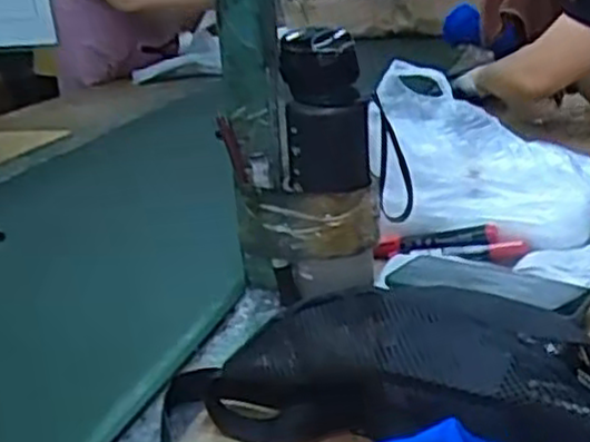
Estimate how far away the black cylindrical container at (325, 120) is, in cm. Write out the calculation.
Edge pixels: (318, 26), (332, 193)
True span ≈ 13.8 cm
Span in the image = √((332 - 318)² + (193 - 26)²) = 168 px
Focal length ≈ 840 px
Depth = focal length · true span / span in the image = 840 · 13.8 / 168 = 69.0 cm
